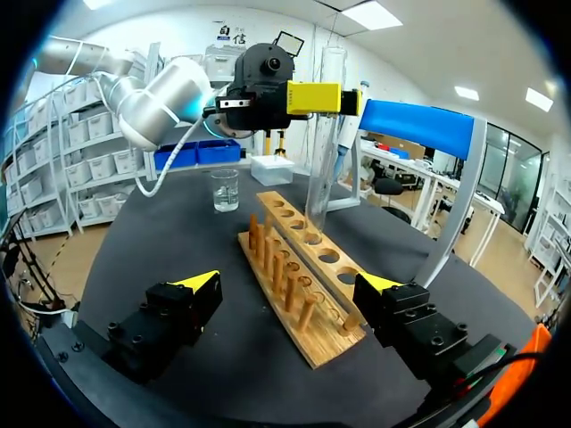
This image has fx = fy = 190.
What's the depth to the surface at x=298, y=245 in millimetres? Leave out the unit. 192
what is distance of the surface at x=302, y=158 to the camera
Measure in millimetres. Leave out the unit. 2734
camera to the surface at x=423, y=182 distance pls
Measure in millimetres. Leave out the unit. 3409
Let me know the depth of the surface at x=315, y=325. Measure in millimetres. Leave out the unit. 174
